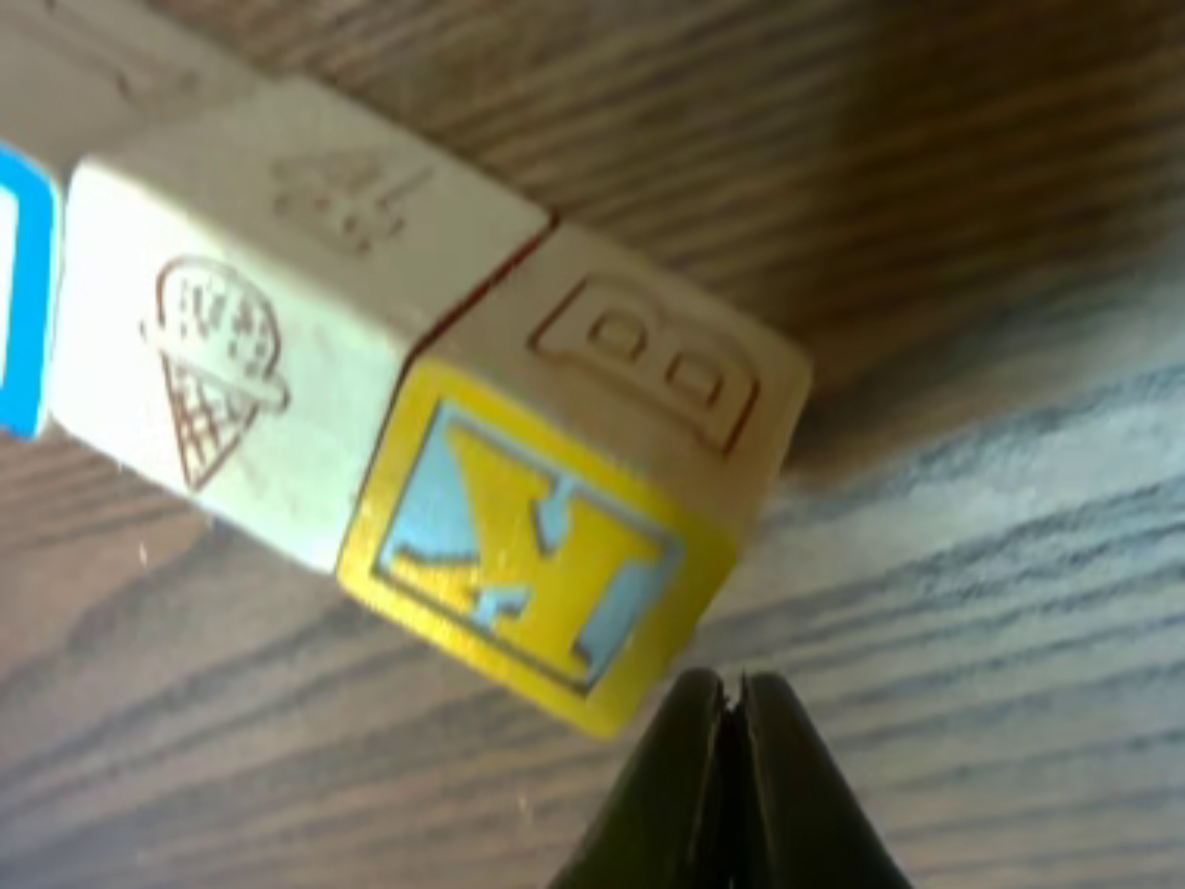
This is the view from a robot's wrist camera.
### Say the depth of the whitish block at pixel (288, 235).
Around 8.5 cm

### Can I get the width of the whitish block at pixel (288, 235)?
Around 3.1 cm

